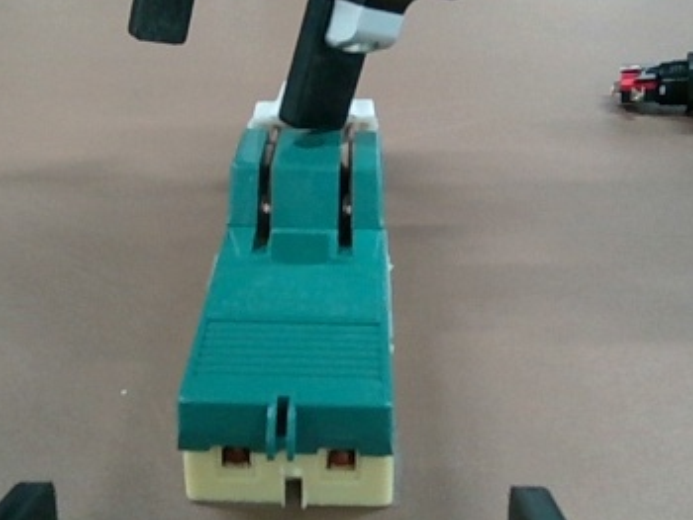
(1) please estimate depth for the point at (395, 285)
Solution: 241 mm
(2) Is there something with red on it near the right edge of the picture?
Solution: Yes, there is.
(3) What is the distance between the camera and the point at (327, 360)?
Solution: 159 mm
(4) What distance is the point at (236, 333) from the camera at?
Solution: 167 mm
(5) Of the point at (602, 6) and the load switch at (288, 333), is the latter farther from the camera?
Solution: no
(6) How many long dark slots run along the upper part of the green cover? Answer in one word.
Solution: Two
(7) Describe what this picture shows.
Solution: A green and cream electrical switch with a black handle lies on a plain brownish surface, with a small black and red object at the right edge and dark gripper parts at the edges of the view.
